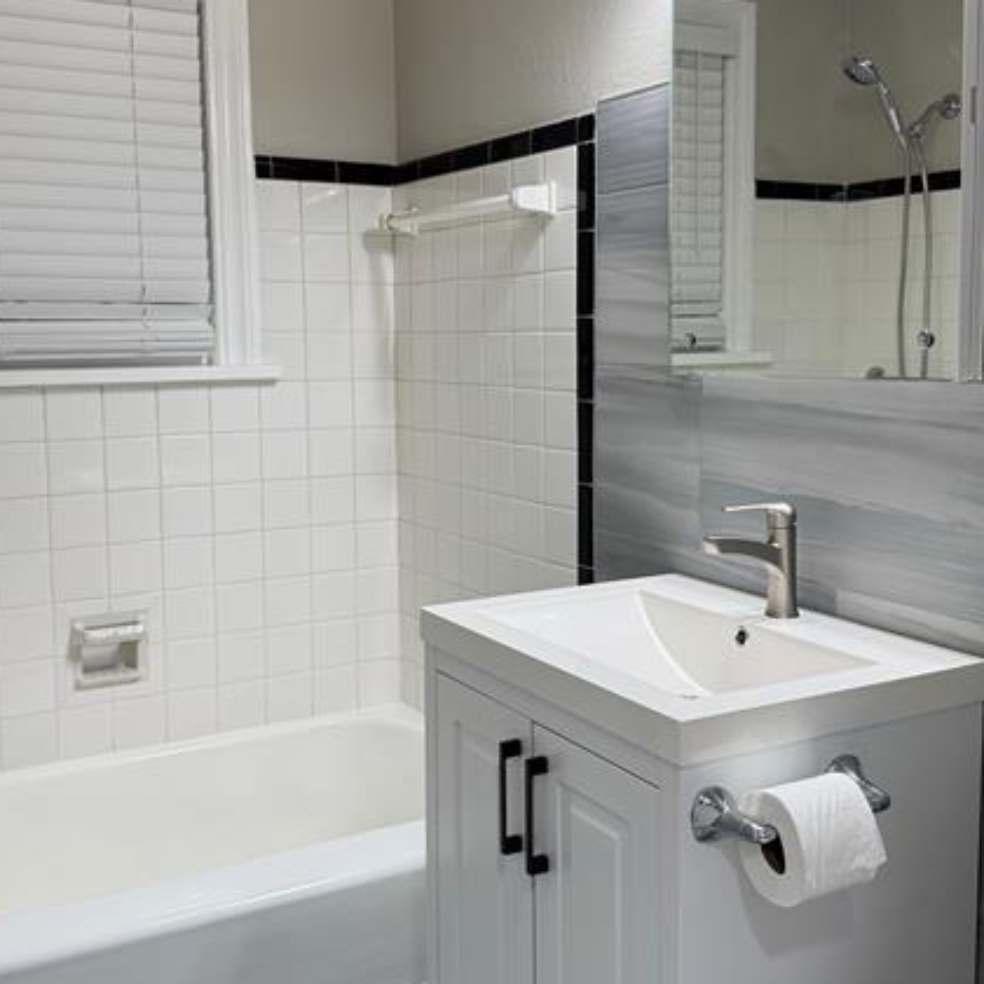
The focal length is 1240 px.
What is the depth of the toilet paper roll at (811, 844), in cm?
132.8
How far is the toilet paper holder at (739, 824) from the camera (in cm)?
135.0
